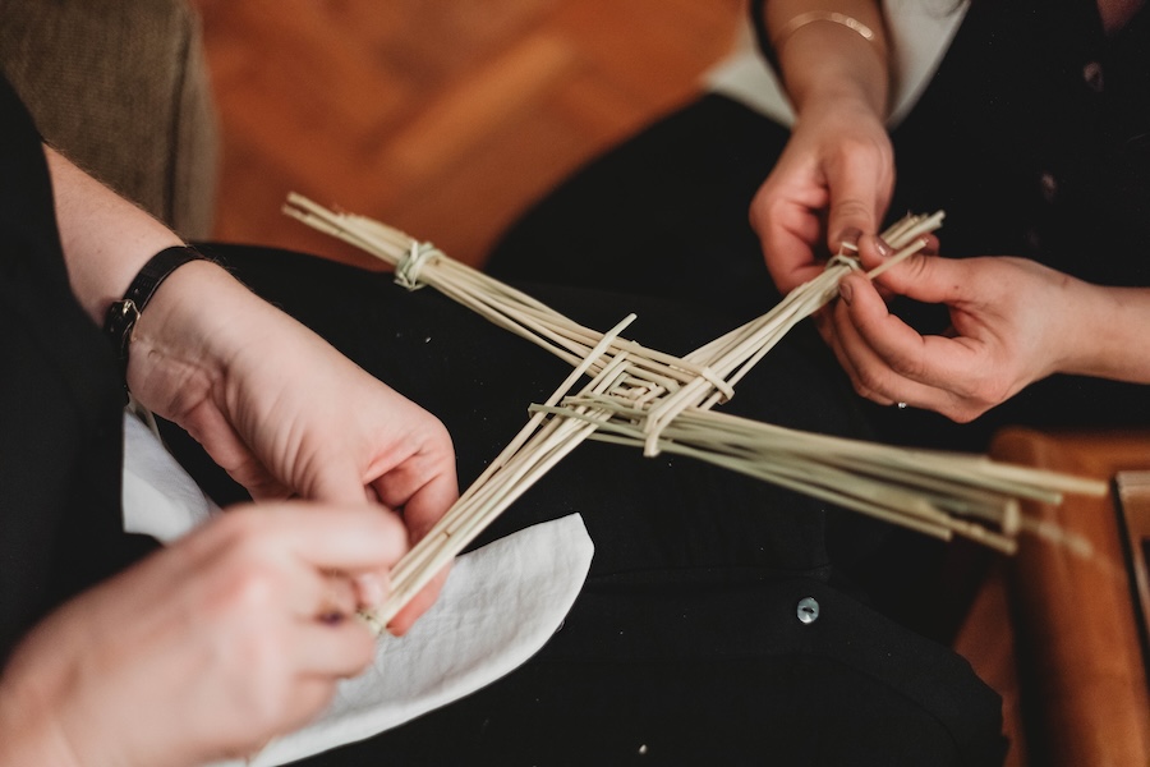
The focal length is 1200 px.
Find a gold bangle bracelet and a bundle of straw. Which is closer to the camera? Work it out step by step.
Gold bangle bracelet: pixel (824, 18), depth: about 69.0 cm
Bundle of straw: pixel (688, 418), depth: about 48.7 cm
Comparison: 48.7 < 69.0
Closer: bundle of straw
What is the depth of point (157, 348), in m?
0.51
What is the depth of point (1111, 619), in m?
0.52
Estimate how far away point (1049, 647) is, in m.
0.52
